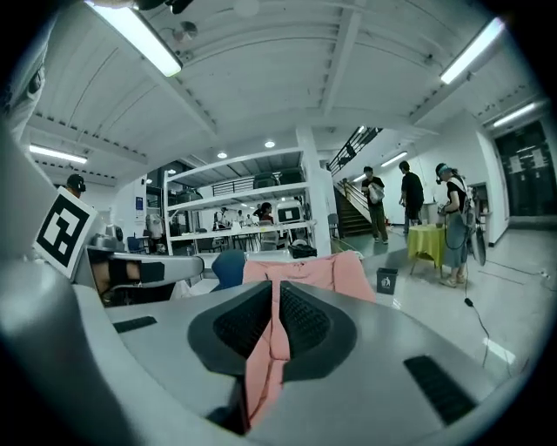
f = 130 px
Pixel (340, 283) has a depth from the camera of 23.3 in.
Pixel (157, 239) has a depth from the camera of 154.9 in.
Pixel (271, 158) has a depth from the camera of 59.3 in.
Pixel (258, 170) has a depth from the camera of 72.3 in.
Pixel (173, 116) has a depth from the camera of 55.5 in.
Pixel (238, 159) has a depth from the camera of 56.2 in.
